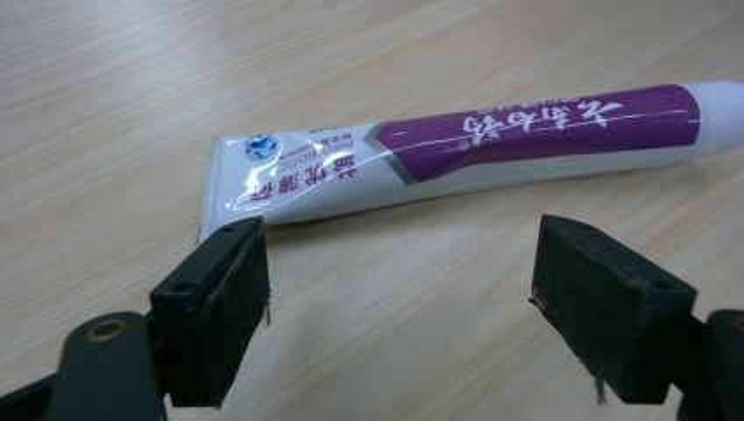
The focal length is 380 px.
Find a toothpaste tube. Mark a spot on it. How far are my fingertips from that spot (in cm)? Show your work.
Where the fingertips would meet: at (404, 236), depth ≈ 11.4 cm
Toothpaste tube: at (290, 176), depth ≈ 13.6 cm
Forward = object depth - fingertip depth = 13.6 - 11.4 = 2.2 cm
Right of the fingertips ≈ -3.9 cm
Down from the fingertips ≈ -2.0 cm
Total distance = √(forward² + right² + down²) = √(2.2² + (-3.9)² + (-2.0)²) = 4.9 cm
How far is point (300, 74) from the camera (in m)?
0.185
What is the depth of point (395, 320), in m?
0.126
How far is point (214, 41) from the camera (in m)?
0.198
